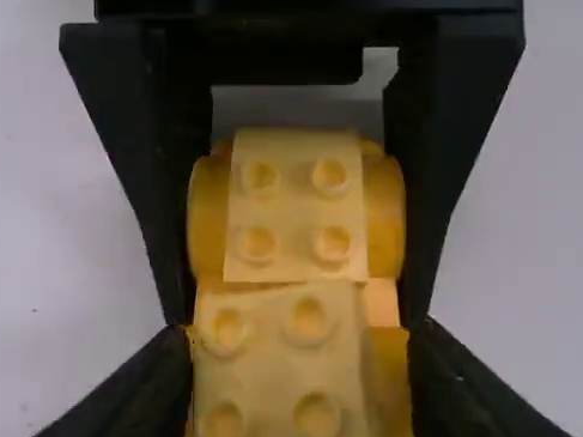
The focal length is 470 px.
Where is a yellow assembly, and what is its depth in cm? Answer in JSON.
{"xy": [284, 345], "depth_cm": 8.7}
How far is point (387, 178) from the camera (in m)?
0.109
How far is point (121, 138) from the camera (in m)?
0.102
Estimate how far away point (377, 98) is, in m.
0.173
